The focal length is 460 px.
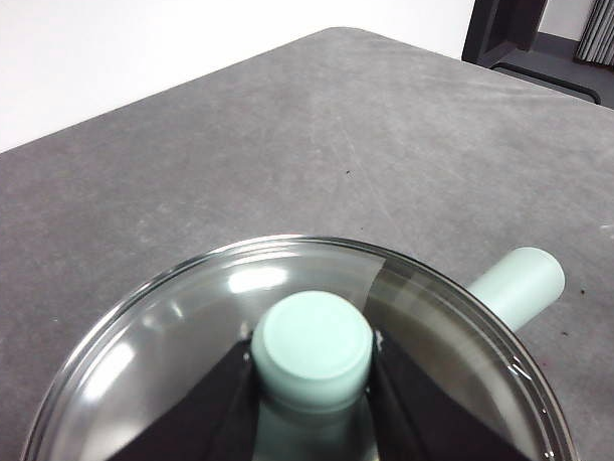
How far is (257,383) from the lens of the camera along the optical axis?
4.00 inches

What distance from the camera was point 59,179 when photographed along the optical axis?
0.46 metres

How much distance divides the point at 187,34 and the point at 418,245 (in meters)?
0.42

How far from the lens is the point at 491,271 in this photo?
234 mm

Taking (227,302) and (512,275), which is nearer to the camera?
(227,302)

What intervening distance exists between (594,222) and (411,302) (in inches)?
13.91

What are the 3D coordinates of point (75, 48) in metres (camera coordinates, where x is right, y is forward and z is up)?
(-0.251, 0.505, 0.197)

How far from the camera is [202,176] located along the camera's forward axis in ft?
1.56

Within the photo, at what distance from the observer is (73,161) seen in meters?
0.48

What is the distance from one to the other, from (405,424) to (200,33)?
0.64 m

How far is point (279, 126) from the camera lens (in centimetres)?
55.8

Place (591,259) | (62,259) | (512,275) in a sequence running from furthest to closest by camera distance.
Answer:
(591,259)
(62,259)
(512,275)

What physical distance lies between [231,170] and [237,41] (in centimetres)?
29.0

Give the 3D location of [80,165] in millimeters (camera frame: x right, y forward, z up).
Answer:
(-234, 480, 67)

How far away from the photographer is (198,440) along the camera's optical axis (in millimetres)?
74

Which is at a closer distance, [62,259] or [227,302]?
[227,302]

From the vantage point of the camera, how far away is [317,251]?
0.19m

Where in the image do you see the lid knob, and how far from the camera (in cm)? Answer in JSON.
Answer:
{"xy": [314, 347], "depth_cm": 10.4}
